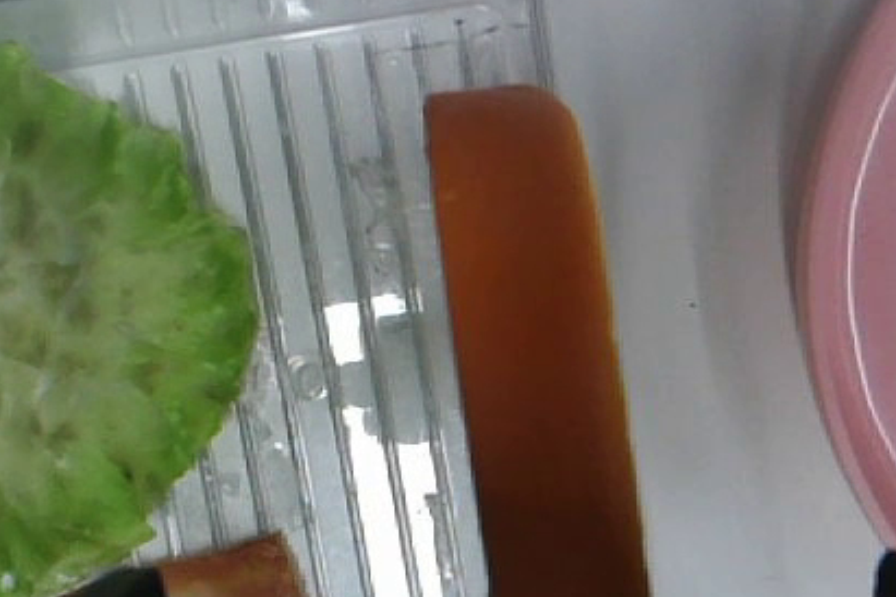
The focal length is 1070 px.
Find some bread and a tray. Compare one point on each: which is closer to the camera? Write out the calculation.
Bread: pixel (511, 184), depth ≈ 12.1 cm
Tray: pixel (280, 25), depth ≈ 24.9 cm
Comparison: 12.1 < 24.9
Closer: bread
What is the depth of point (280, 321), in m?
0.26
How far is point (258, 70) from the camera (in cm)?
25.0
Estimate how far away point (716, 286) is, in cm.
25.6
